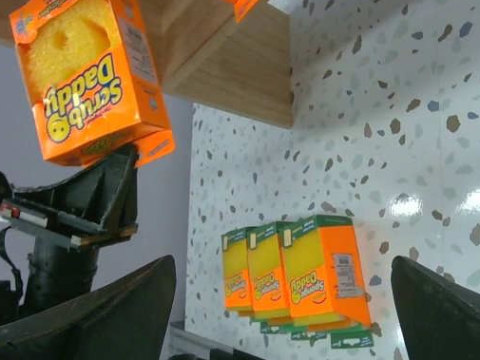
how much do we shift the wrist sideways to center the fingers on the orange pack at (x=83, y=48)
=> I'd say 16.2 centimeters left.
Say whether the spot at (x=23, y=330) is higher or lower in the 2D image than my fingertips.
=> The spot at (x=23, y=330) is lower in the 2D image.
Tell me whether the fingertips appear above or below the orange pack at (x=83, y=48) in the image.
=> The fingertips appear below the orange pack at (x=83, y=48) in the image.
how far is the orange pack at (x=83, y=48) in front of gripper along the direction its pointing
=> 21.4 centimeters in the pointing direction.
